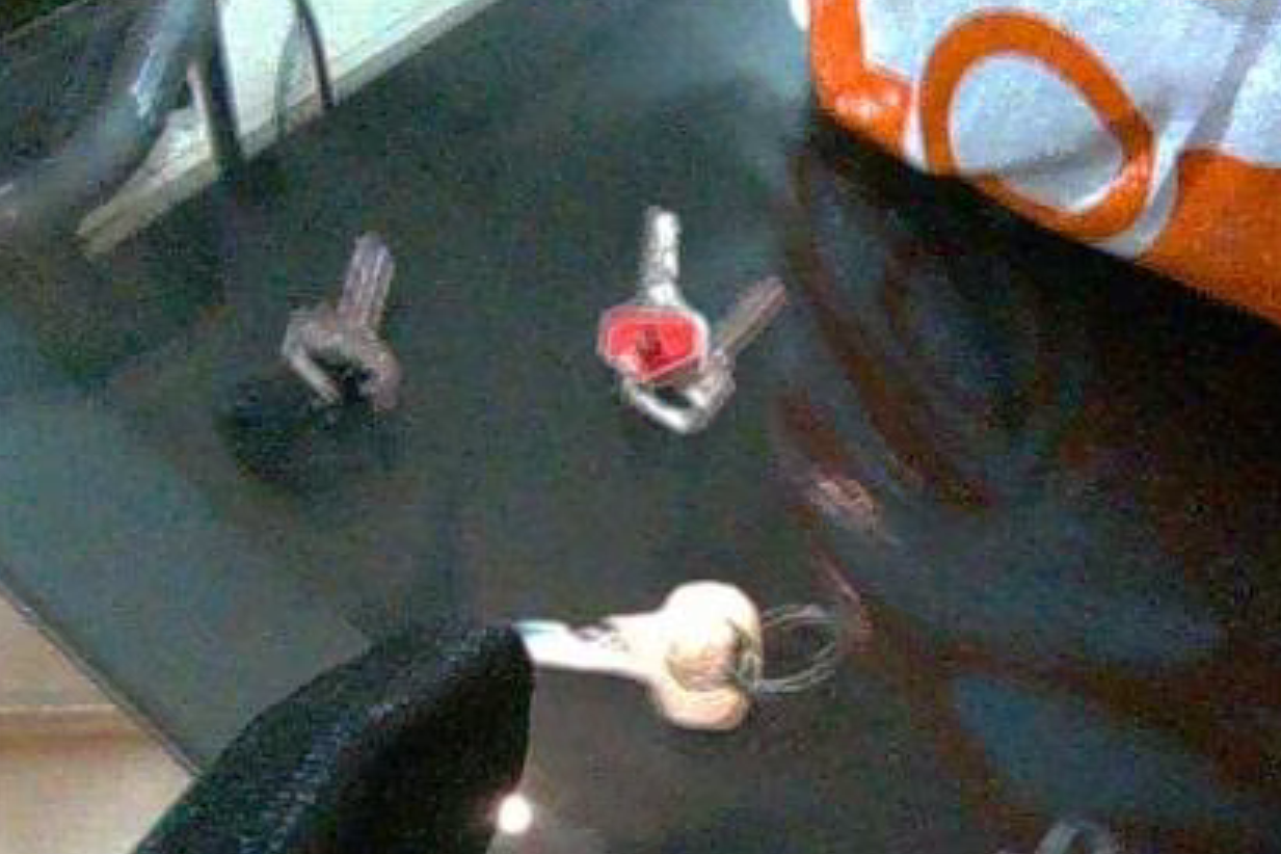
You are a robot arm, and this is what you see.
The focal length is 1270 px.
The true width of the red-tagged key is 23 mm.
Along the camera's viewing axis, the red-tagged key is 271 mm out.
